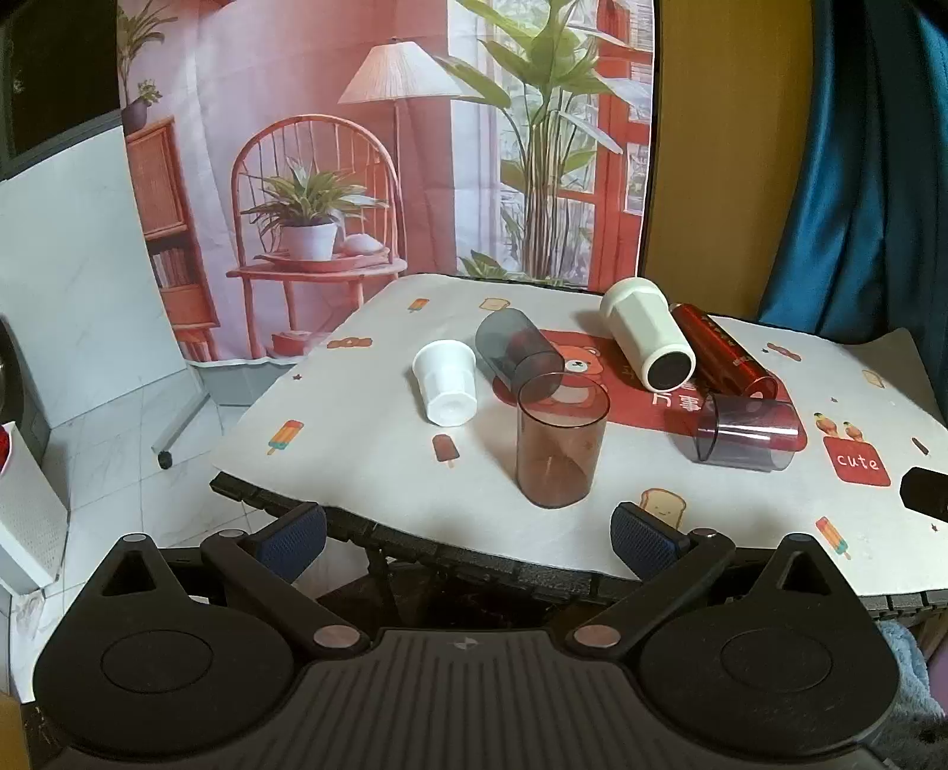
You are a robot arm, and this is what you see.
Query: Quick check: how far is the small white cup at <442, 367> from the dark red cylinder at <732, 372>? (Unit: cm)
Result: 31.4 centimeters
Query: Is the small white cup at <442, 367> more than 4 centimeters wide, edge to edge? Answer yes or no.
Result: yes
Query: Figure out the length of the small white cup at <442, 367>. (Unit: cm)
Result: 8.7 centimeters
